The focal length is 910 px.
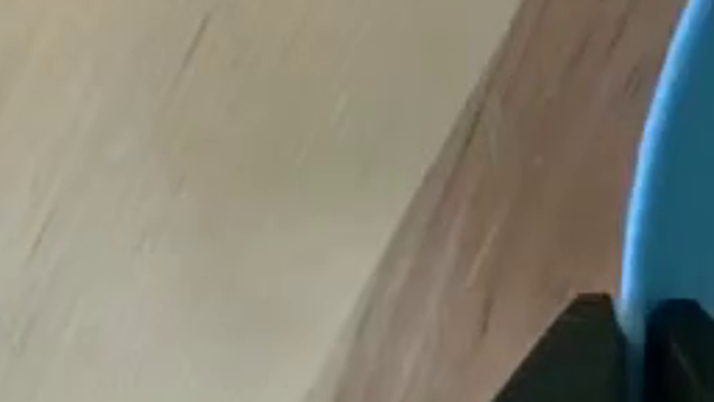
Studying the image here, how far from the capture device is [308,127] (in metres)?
0.122

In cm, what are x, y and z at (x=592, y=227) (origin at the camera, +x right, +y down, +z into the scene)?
(3.1, 0.4, 11.8)

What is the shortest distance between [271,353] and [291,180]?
0.082ft

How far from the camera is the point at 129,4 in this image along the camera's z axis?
0.403ft

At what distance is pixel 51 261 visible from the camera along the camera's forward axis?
0.441 ft

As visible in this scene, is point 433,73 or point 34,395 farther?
point 34,395

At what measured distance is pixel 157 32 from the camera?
12.3cm

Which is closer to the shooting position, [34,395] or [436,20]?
[436,20]

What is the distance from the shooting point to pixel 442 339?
0.414ft

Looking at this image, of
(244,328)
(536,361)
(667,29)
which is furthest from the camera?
(244,328)

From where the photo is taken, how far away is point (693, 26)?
88 millimetres

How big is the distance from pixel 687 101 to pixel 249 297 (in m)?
0.067

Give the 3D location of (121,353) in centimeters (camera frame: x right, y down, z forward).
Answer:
(-3.2, 2.1, 13.6)

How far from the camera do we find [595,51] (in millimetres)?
112

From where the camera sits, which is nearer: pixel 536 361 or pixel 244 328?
pixel 536 361

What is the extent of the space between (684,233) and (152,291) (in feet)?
0.243

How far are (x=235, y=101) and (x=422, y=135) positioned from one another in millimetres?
25

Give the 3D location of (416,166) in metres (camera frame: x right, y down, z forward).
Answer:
(0.008, -0.005, 0.121)

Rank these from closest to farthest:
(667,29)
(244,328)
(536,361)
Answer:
(536,361) < (667,29) < (244,328)

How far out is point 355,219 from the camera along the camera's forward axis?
124 millimetres

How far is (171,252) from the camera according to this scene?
13.1cm

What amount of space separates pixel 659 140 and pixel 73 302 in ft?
0.279
